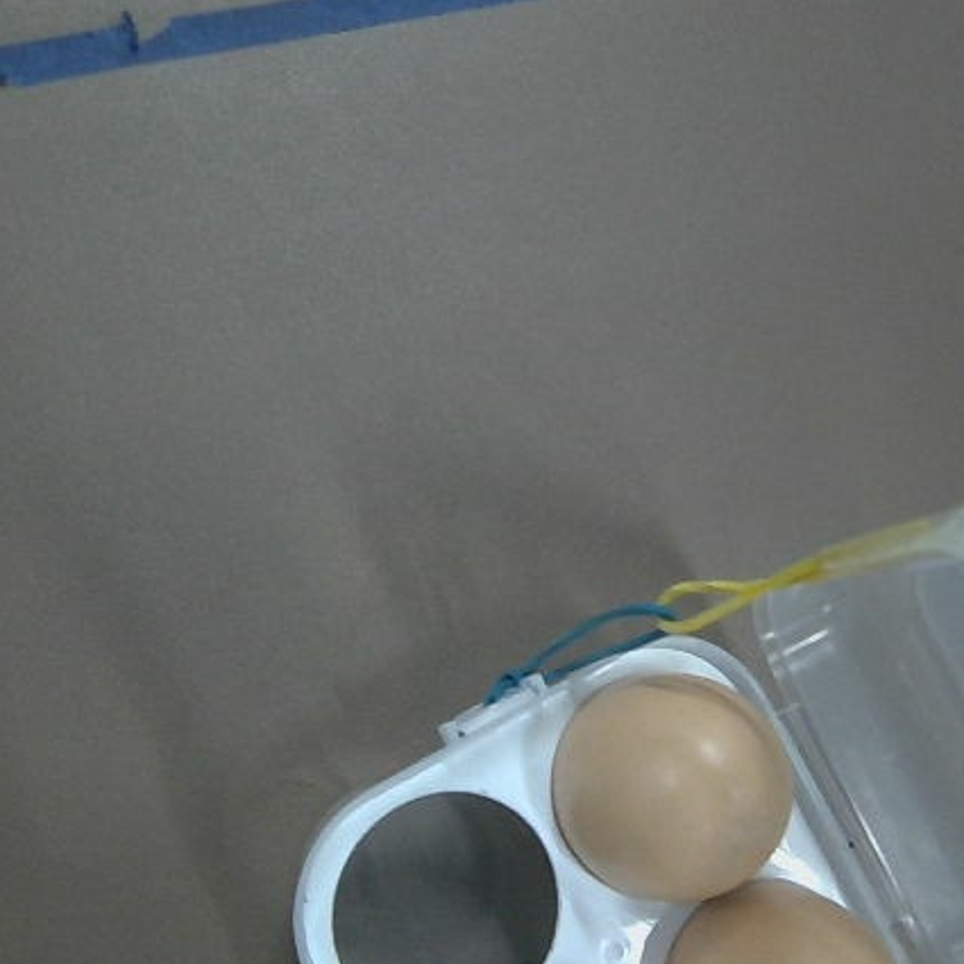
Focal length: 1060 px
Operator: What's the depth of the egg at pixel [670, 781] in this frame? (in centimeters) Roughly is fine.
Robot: about 18 centimeters
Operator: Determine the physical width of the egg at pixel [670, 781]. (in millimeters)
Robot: about 44 millimeters
